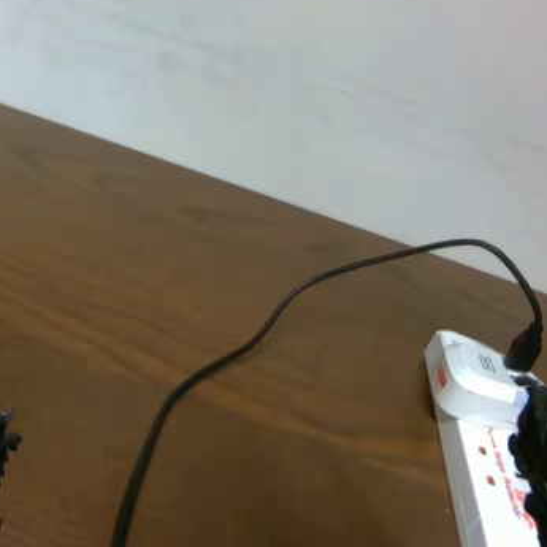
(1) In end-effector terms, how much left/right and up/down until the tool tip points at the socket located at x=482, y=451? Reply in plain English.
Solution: 5.6 inches right and 6.4 inches down to line up with the socket located at x=482, y=451.
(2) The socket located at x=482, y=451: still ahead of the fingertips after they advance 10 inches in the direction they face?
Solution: no
